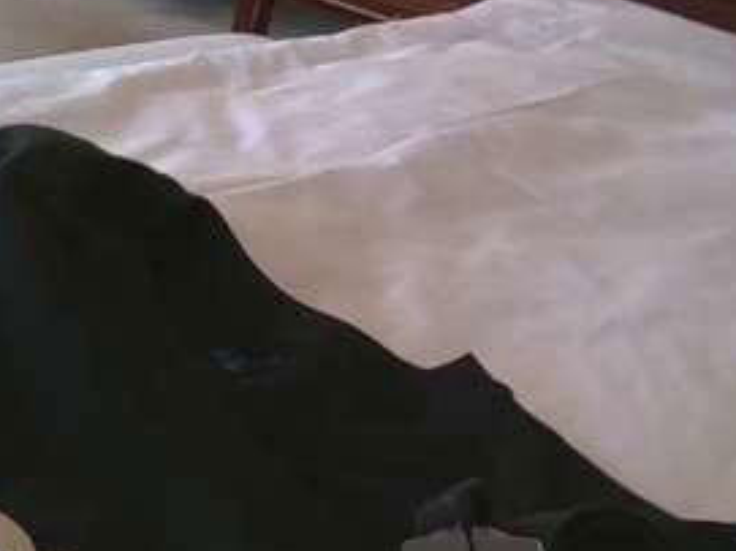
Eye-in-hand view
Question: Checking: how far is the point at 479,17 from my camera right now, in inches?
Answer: 49.4 inches

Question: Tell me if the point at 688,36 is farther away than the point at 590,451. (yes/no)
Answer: Yes

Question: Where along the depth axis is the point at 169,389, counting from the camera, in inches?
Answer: 16.9 inches

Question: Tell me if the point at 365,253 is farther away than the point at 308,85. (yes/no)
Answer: No

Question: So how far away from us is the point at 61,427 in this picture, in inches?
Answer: 15.7 inches

